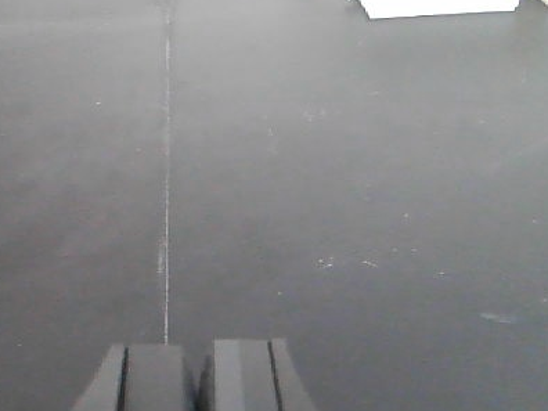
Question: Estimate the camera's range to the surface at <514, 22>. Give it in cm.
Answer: 60.3 cm.

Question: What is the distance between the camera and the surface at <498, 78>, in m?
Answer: 0.519 m.

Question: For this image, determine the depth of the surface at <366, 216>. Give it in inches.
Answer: 15.0 in.

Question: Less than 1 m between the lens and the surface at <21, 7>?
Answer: Yep.

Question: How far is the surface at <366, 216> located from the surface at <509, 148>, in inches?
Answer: 4.6 in.

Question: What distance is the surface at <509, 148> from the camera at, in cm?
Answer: 44.0 cm.

